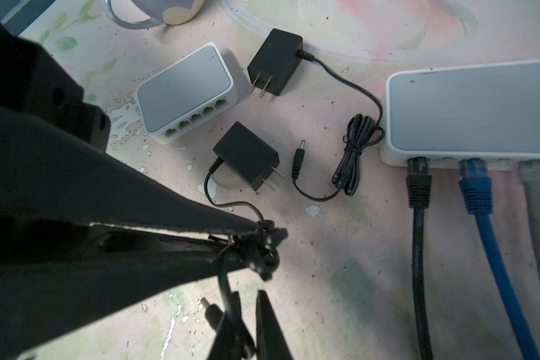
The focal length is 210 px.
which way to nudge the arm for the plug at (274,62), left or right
right

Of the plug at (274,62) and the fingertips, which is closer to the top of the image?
the plug at (274,62)

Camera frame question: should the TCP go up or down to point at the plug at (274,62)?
up

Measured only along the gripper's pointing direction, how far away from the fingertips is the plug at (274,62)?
0.167 m

